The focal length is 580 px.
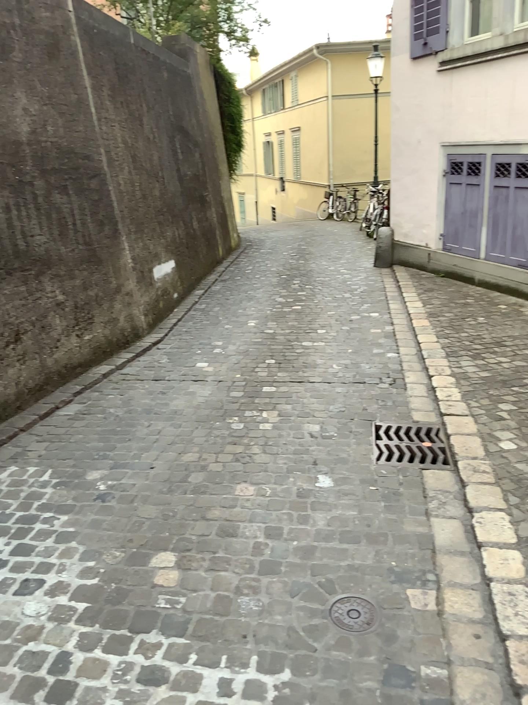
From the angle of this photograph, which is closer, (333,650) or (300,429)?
(333,650)

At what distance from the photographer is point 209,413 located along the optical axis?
11.9 feet

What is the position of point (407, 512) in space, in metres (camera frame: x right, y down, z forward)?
(0.61, 0.69, 2.51)

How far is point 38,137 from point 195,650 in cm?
348

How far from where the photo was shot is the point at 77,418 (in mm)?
3607

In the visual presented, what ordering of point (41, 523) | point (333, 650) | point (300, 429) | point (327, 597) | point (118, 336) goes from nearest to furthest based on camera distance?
1. point (333, 650)
2. point (327, 597)
3. point (41, 523)
4. point (300, 429)
5. point (118, 336)

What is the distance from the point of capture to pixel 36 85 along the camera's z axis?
13.1 ft

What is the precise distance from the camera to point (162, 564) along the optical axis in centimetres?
223

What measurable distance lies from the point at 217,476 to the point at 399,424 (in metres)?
1.13

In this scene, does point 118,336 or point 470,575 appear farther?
point 118,336

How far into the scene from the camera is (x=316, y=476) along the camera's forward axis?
2.84m

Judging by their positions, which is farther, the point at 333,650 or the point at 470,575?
the point at 470,575

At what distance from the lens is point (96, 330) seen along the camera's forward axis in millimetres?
4562

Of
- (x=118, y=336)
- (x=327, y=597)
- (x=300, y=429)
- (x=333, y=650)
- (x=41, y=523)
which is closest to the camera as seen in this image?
(x=333, y=650)

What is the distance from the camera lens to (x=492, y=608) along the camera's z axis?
6.32 feet

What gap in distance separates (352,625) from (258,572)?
41cm

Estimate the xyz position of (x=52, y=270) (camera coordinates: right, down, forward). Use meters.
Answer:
(-1.48, -0.56, 4.06)

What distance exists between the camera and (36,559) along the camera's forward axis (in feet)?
7.51

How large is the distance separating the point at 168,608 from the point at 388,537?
91 cm

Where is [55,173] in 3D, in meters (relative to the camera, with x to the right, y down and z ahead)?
(-1.49, -1.25, 4.14)

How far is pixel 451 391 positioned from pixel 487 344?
3.74 ft

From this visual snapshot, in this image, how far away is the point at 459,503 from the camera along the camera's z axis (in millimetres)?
2547

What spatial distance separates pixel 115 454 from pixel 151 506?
1.98 feet
